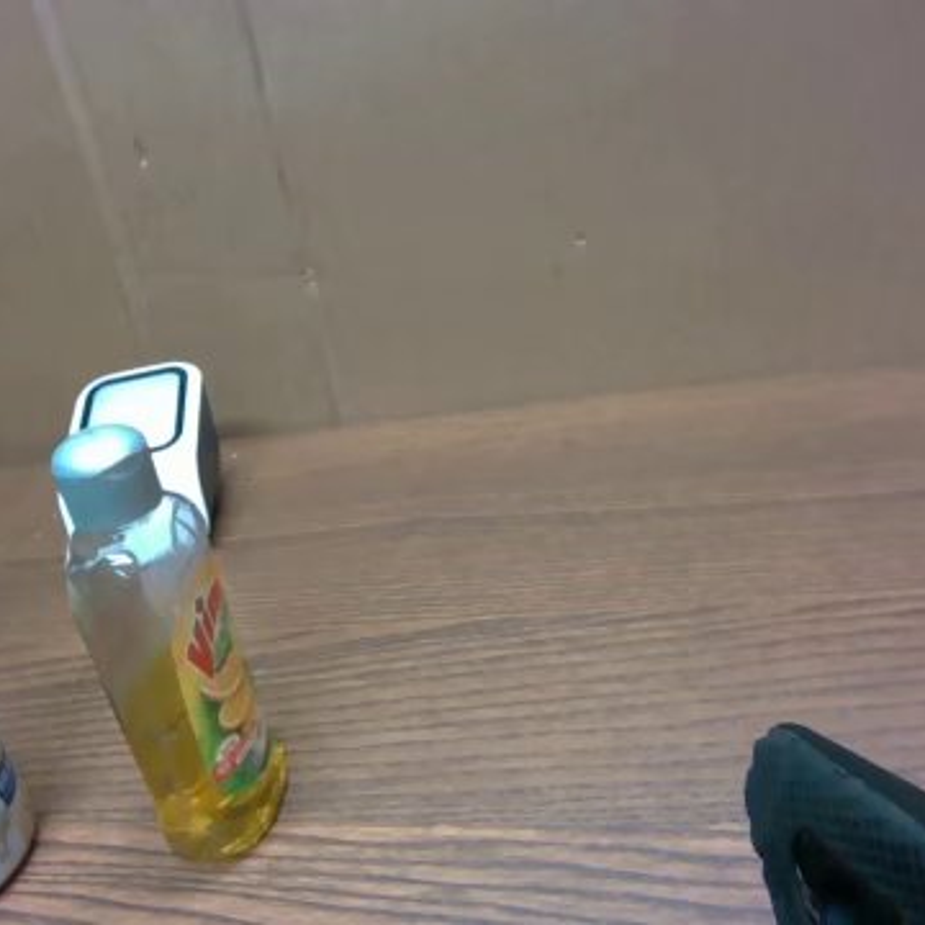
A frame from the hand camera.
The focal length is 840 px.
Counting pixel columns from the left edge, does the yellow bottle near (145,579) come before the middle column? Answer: yes
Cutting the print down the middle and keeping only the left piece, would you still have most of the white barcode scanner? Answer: yes
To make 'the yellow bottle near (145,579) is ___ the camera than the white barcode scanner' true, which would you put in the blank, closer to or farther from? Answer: closer to
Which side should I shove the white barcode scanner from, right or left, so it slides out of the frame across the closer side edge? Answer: right
